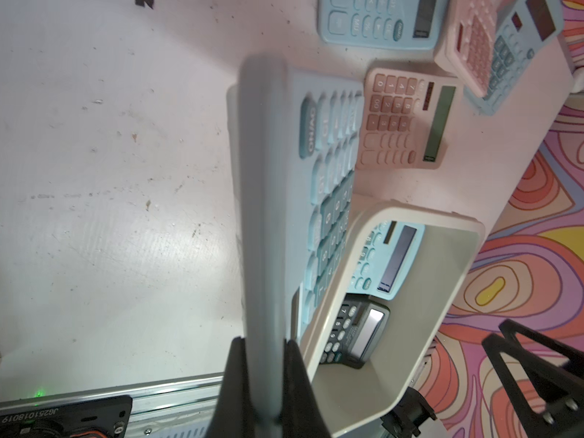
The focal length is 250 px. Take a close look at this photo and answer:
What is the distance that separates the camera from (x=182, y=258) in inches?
11.21

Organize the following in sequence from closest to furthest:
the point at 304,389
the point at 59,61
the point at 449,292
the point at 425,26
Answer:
the point at 304,389
the point at 59,61
the point at 425,26
the point at 449,292

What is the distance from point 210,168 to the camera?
0.262m

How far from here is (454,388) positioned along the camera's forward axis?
2.372 ft

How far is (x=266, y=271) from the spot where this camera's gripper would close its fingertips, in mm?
51

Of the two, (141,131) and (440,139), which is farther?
(440,139)

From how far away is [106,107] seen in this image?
0.201 meters

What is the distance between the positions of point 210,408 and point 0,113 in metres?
0.437

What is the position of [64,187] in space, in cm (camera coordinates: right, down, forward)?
(-20.1, -2.6, 20.7)

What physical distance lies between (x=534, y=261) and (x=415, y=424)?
0.481 meters

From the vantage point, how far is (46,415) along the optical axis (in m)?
0.270

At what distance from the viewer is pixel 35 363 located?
25.0cm

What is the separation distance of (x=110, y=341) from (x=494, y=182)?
0.752m

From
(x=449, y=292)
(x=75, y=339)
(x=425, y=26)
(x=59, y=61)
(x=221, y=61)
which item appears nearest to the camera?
(x=59, y=61)

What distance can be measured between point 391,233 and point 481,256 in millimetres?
561

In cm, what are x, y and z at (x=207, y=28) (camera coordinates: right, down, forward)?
(-7.6, -16.0, 21.5)

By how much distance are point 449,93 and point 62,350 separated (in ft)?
1.822

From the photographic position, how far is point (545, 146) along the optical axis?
65.3cm

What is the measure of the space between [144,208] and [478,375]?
2.902 feet

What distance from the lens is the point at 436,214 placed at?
240mm

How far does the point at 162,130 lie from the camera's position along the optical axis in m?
0.228

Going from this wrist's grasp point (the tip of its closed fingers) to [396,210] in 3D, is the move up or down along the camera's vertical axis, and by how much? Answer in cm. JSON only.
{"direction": "up", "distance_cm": 5.6}

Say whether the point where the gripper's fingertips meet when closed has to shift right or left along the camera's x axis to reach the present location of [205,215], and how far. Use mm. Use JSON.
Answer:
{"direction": "left", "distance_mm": 97}

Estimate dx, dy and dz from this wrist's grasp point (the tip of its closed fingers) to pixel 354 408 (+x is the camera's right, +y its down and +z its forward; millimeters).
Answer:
(93, 204, 262)

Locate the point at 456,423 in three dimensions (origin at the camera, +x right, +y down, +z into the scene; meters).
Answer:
(0.456, 0.532, 0.706)

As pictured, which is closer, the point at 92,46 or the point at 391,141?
the point at 92,46
